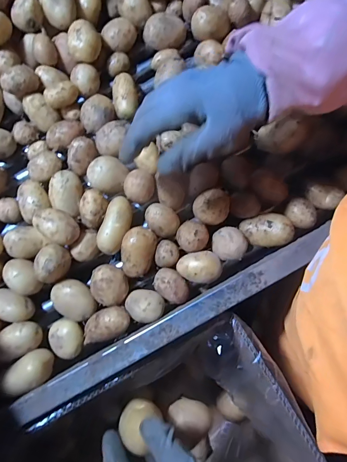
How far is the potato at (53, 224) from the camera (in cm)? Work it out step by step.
Opposite edges: (38, 210), (74, 242)
Real size: about 6.0 cm
Size in pixels = sqrt((74 - 38)^2 + (242 - 210)^2) = 48 px
Focal length: about 320 px
Distance from the camera = focal length * real size / size in pixels = 320 * 6.0 / 48 = 40.0 cm
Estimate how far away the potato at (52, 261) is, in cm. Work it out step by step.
Opposite edges: (51, 243), (51, 284)
Real size: about 4.9 cm
Size in pixels = 284 - 243 = 41 px
Distance from the camera = focal length * real size / size in pixels = 320 * 4.9 / 41 = 38.2 cm
